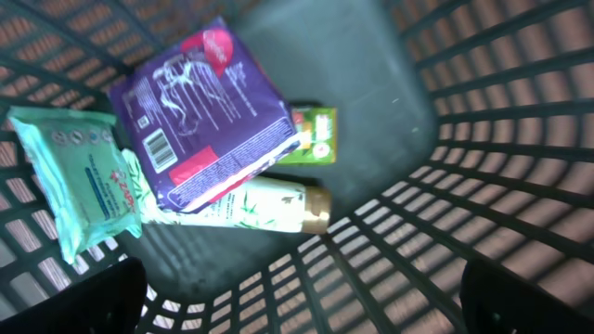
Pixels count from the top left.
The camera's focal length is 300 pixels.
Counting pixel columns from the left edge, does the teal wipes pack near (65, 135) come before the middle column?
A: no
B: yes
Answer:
B
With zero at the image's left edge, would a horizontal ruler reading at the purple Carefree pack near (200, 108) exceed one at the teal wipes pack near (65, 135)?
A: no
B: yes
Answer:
B
